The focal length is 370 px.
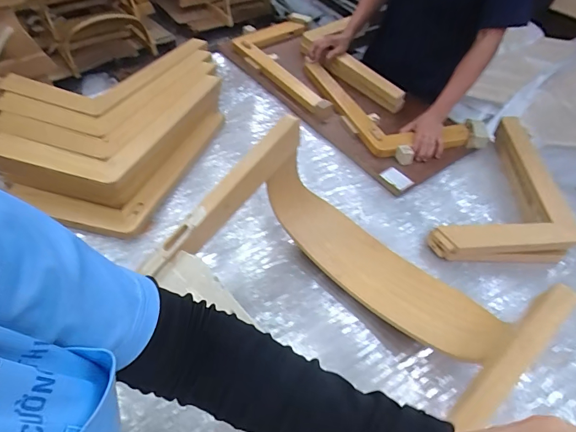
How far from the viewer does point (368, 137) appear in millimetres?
1078

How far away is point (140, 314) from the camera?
25.6 cm

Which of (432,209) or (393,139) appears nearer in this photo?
(432,209)

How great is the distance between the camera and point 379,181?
976mm

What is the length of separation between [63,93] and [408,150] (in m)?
0.926

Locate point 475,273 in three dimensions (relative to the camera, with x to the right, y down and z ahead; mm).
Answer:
(416, 127, 820)

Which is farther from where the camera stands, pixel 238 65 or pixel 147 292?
pixel 238 65

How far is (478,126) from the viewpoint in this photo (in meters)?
1.145

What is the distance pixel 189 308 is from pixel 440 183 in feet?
2.815

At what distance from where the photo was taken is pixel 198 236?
645 mm

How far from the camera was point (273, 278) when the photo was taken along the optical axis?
2.552 ft

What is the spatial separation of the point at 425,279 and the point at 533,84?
186.8 cm

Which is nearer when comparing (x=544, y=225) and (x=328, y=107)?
(x=544, y=225)

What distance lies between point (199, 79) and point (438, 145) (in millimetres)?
727

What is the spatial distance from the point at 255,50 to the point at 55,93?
0.648 m

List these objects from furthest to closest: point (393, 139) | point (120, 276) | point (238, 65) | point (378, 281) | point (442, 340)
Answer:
point (238, 65)
point (393, 139)
point (378, 281)
point (442, 340)
point (120, 276)

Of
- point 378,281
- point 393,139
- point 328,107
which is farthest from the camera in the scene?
point 328,107

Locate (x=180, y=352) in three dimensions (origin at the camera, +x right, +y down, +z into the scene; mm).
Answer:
(-89, 114, 311)

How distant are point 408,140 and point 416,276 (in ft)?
1.340

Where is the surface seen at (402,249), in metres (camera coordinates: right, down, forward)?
(0.262, 0.076, 0.848)

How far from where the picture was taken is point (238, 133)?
1.103 m

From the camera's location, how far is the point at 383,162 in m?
1.023

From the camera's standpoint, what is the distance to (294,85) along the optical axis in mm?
1194
